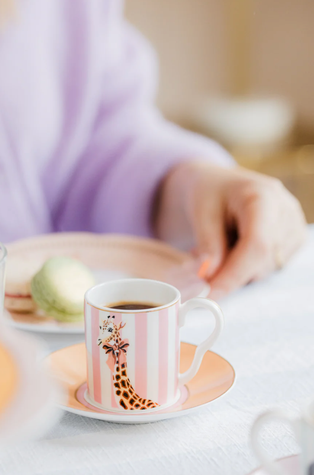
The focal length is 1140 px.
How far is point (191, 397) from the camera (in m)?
0.696
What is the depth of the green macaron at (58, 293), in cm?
81.4
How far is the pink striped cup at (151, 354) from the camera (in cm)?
66.8
